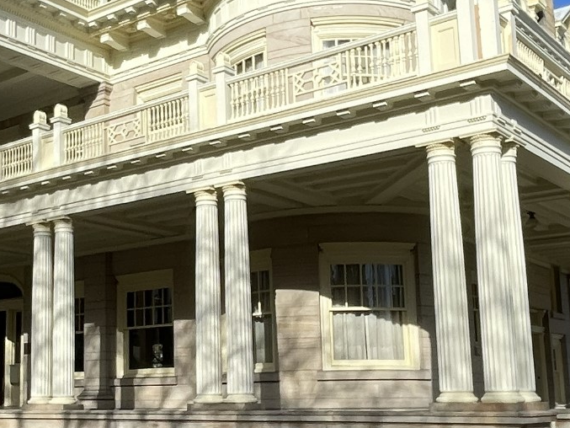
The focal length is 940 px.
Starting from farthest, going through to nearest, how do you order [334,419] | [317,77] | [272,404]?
1. [272,404]
2. [317,77]
3. [334,419]

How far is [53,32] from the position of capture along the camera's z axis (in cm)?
2004

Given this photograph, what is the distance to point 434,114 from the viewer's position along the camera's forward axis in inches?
520

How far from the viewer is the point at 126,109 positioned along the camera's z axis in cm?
1852

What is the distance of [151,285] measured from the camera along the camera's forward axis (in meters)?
20.1

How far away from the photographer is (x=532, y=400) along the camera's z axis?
40.2 feet

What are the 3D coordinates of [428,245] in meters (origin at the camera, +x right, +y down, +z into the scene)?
(2.80, 0.62, 18.49)

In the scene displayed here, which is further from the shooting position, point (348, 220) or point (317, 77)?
point (348, 220)

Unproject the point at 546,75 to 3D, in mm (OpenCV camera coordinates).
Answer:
(4066, -2157, 14772)

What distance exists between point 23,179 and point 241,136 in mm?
5378

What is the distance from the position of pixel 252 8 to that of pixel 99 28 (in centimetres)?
411

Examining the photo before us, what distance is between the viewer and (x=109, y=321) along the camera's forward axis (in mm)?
20618

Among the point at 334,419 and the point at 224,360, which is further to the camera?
the point at 224,360

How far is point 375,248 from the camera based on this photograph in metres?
18.1

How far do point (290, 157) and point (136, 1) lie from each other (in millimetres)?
7056

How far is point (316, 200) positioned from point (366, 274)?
73.0 inches

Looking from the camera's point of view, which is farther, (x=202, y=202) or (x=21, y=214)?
(x=21, y=214)

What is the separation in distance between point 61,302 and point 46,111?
7.14m

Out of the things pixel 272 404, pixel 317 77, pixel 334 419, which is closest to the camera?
pixel 334 419

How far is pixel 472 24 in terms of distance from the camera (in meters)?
12.9

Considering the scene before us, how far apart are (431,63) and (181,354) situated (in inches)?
348

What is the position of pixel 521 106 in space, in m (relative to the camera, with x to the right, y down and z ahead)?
(3.42, -1.56, 13.72)

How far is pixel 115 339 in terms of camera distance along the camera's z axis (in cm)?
2053
